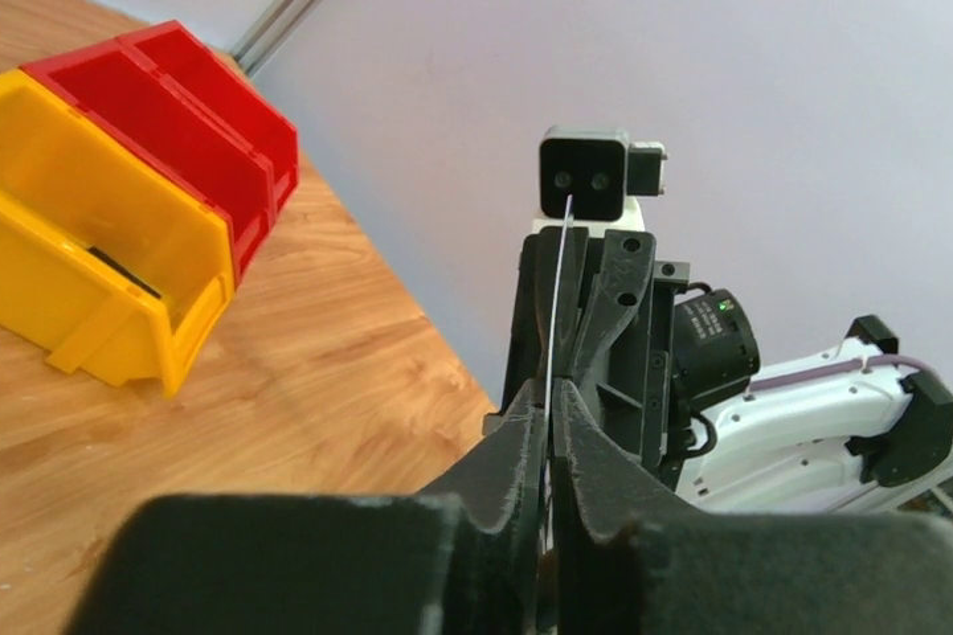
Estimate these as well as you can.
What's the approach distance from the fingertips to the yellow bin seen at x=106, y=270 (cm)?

That'd be 13.3 centimeters.

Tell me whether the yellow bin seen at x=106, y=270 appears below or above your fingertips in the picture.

The yellow bin seen at x=106, y=270 appears above the fingertips in the picture.

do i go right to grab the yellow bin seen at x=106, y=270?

no

